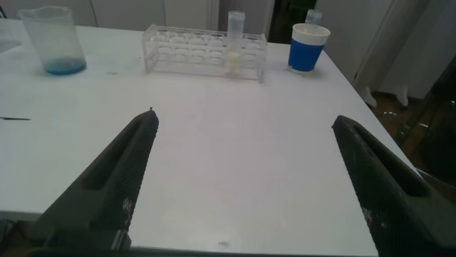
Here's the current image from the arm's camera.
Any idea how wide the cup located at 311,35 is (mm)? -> Around 61mm across.
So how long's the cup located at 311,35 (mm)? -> 98mm, roughly.
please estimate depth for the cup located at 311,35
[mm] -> Maybe 454mm.
